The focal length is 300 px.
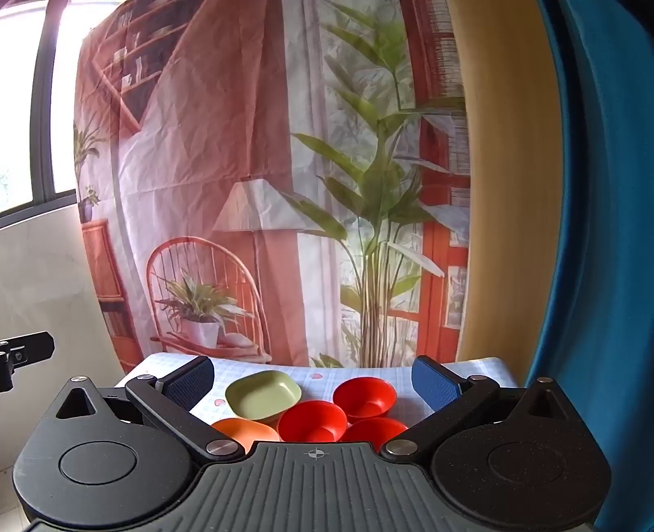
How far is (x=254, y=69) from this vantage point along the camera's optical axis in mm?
596

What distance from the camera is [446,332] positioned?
69.2 cm

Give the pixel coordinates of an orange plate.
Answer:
[245,432]

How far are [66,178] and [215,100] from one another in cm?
99.5

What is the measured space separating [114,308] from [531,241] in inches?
52.95

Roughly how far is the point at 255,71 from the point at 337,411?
29.90 inches

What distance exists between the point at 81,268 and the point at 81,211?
27.8cm

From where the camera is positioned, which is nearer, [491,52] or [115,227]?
[491,52]

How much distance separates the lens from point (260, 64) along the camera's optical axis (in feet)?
1.93

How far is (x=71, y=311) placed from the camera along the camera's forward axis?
1.02 m

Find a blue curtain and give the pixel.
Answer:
(605,246)

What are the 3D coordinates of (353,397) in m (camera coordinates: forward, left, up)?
(0.581, -0.081, -0.225)

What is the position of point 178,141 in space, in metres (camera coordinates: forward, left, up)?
(0.706, 0.360, 0.384)

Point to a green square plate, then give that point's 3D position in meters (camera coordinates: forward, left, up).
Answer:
(263, 394), at (0.641, 0.109, -0.240)

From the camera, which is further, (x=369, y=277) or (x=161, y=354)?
(x=161, y=354)

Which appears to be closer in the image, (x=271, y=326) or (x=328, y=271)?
(x=328, y=271)

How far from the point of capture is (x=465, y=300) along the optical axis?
65.8cm

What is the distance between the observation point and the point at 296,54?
563 mm

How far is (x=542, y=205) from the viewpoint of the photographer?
0.54 metres

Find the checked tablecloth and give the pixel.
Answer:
(393, 375)

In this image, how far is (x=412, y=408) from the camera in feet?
1.81
